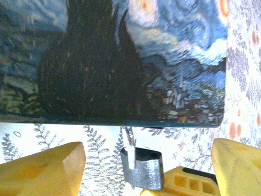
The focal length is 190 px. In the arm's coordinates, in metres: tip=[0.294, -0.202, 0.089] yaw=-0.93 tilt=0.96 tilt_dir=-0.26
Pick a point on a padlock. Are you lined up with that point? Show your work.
Padlock: pixel (142, 169)
Going straight down, the gripper lands at: (75, 132)
Error right in the image ~ 0.026 m
Error up in the image ~ -0.025 m
Image right, in the arm's axes = (cos(yaw), sin(yaw)) = (cos(-0.93), sin(-0.93)) = (0.598, -0.802)
Image up, in the arm's axes = (-sin(yaw), cos(yaw)) = (0.802, 0.598)
Move = error right * image right + error up * image up = 0.026 * (0.598, -0.802) + (-0.025) * (0.802, 0.598) = (-0.005, -0.036) m
Target = tip + move = (0.294, -0.202) + (-0.005, -0.036) = (0.289, -0.238) m
Length of the move = sqrt((-0.005)**2 + (-0.036)**2) = 0.036 m
Lined up (within 0.02 m)? 0.036 >= 0.02, so no
